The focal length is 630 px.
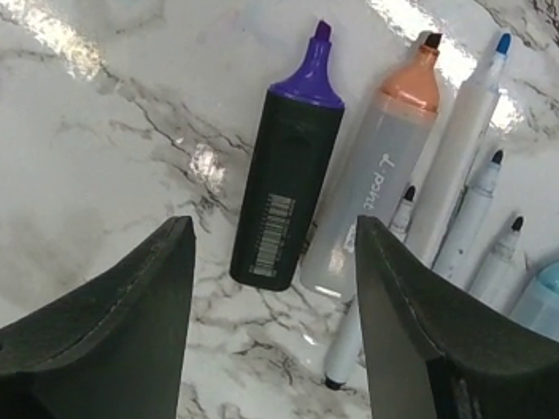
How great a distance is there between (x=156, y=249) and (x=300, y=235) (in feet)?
0.368

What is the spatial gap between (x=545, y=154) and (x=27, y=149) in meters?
0.192

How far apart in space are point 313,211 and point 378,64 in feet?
0.191

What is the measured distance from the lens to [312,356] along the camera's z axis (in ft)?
0.848

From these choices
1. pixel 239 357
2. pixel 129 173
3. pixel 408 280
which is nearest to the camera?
pixel 408 280

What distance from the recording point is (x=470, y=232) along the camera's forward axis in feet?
0.761

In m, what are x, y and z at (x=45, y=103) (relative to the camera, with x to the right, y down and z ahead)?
(-0.085, -0.039, 0.226)

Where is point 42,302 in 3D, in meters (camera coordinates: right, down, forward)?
(-0.094, 0.036, 0.254)

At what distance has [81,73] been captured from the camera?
222 millimetres

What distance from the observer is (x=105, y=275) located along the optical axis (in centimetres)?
10.9

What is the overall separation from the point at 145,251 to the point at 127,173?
119mm

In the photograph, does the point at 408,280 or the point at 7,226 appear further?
the point at 7,226

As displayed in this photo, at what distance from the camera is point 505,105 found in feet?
0.728

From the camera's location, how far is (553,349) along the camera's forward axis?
7.1 cm

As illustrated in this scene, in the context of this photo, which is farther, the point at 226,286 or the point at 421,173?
the point at 226,286

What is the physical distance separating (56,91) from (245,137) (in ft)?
0.230

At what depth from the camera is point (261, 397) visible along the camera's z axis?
0.266m

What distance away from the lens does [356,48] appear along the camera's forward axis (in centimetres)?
21.6

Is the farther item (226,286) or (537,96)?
(226,286)

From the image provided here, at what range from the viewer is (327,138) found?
21.5 cm

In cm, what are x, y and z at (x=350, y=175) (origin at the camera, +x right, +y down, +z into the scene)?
(2.5, -1.2, 22.0)

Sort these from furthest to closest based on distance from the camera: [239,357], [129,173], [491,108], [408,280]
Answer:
[239,357]
[129,173]
[491,108]
[408,280]
